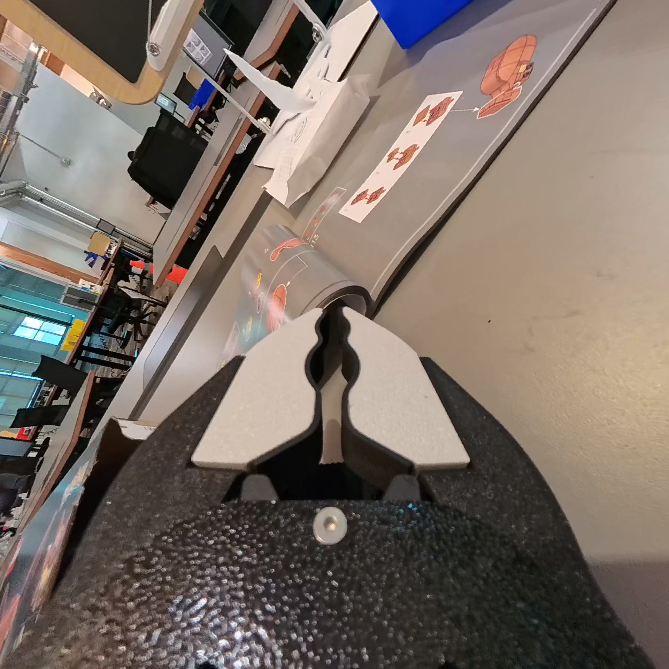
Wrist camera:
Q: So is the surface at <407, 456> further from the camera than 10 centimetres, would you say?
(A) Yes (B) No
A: (B) No
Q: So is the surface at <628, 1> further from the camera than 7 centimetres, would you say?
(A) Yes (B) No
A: (A) Yes
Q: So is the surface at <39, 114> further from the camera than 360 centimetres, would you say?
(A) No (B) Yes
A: (B) Yes
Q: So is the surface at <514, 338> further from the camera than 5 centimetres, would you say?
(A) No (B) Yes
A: (B) Yes
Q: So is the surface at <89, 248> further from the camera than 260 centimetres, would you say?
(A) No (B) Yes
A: (B) Yes
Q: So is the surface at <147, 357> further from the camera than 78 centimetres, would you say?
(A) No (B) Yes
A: (A) No
